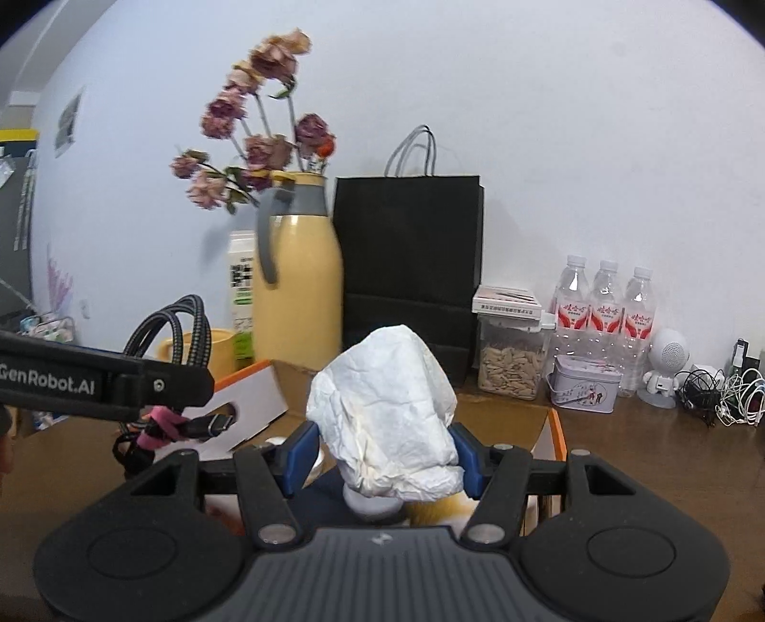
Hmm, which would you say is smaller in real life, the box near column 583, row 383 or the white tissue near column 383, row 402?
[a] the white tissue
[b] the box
[a] the white tissue
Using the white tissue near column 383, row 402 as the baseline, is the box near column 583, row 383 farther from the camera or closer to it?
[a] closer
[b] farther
[b] farther
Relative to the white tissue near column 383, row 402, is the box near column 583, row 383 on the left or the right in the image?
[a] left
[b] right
[b] right
